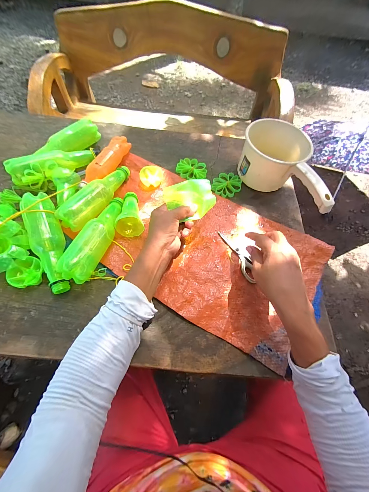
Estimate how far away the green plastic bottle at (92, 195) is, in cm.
43.9
